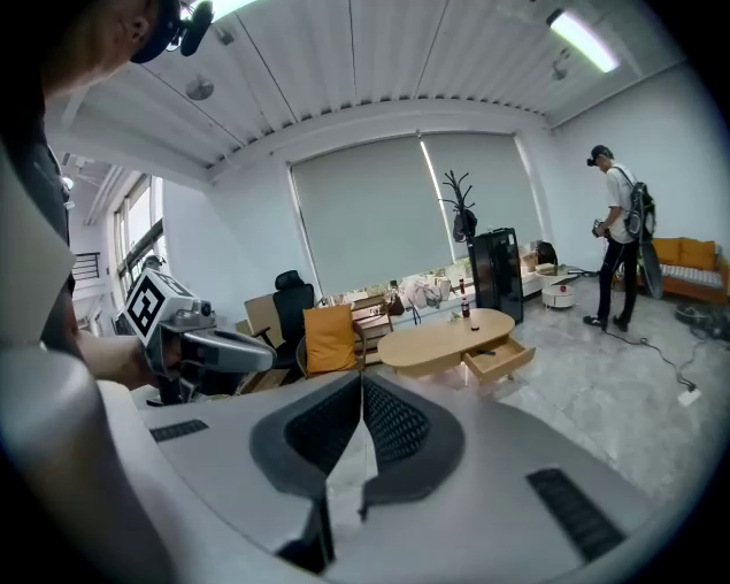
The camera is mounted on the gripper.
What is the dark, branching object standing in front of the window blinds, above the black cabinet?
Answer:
A coat rack
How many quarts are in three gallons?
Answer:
There are 12 quarts in three gallons.
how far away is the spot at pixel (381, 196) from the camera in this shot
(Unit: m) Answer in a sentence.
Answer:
The range from the camera to the spot at pixel (381, 196) is 1.93 metres.
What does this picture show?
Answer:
A fisheye view past a gripper's jaws shows a bright room with furniture, covered windows, a person close by on the left and another person standing on the right.
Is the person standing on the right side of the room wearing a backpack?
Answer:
Yes, they are.
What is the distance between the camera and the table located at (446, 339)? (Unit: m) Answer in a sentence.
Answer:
Along the camera's viewing axis, the table located at (446, 339) is 1.07 metres out.
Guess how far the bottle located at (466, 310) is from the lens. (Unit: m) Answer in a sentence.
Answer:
The bottle located at (466, 310) appears at a camera distance of 1.26 metres.
